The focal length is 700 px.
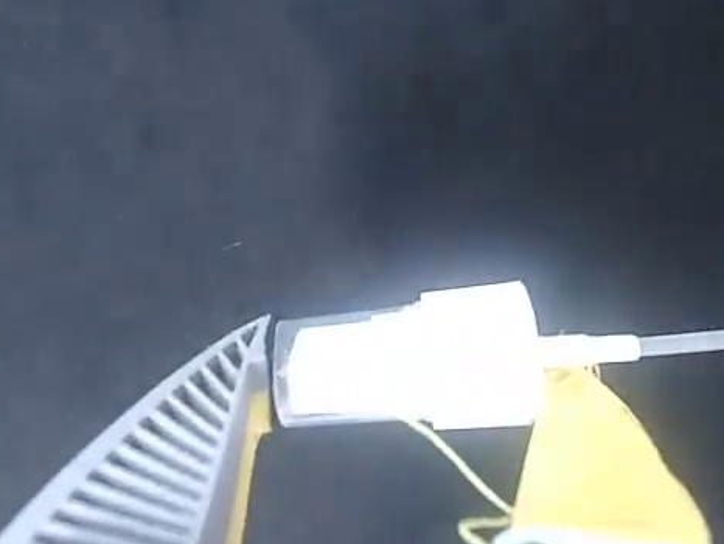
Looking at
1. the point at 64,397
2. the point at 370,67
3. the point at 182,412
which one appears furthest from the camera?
the point at 64,397

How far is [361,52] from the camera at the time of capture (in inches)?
5.26

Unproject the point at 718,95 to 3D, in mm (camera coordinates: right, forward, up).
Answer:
(66, 130, 33)

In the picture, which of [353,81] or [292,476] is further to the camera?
[292,476]

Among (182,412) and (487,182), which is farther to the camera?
(487,182)

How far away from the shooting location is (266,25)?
13.4 cm

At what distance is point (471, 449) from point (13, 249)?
0.112 meters

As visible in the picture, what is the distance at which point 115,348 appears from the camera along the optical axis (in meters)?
0.164

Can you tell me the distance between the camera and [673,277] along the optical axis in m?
0.143

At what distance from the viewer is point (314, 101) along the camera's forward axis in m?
0.138

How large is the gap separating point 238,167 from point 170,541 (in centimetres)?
8.0

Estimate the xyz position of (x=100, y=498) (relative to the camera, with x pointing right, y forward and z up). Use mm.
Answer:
(-33, 90, -28)

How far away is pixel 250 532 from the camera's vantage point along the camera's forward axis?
0.589 feet

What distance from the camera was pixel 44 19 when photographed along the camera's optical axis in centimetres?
13.8

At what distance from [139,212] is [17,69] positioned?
0.037 metres

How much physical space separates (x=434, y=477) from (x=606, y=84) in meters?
0.095

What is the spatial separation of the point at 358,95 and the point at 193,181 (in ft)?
0.129

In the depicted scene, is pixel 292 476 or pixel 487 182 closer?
pixel 487 182

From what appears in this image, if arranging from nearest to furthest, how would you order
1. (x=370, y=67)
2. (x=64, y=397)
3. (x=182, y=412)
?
(x=182, y=412) → (x=370, y=67) → (x=64, y=397)

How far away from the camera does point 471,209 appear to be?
142 millimetres

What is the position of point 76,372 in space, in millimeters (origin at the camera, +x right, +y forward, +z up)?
(-67, 168, -23)

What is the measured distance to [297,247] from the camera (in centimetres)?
15.0
